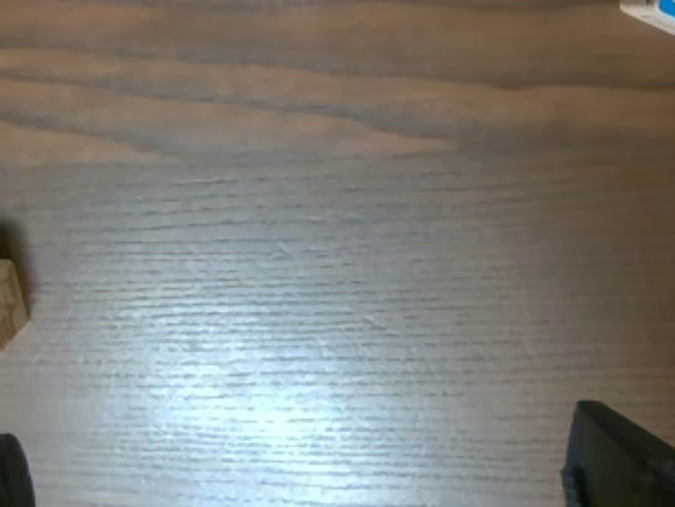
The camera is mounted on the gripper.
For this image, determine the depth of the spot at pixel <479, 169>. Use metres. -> 0.260 m
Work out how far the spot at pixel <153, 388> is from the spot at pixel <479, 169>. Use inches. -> 6.0 in
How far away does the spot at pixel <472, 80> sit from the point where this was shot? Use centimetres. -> 25.0 cm
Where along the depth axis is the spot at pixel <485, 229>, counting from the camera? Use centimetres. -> 26.8 cm
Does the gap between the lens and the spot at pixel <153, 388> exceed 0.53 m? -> no
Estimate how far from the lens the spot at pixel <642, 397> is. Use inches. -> 11.4 in
